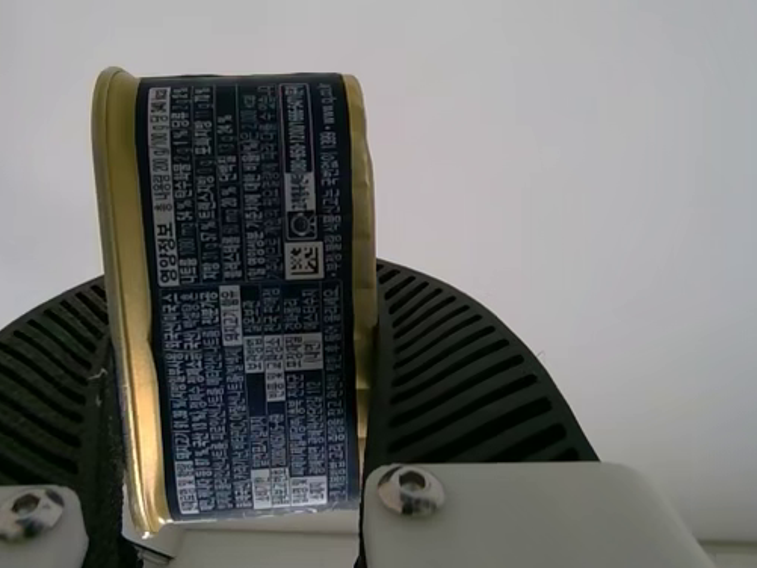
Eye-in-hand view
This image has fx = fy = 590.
Width across the can seen at (234, 182), please.
a) 47 mm b) 22 mm
Answer: a)
How long would the can seen at (234, 182) be if I held it up to a ruler?
a) 24 mm b) 36 mm c) 53 mm d) 80 mm
Answer: d)
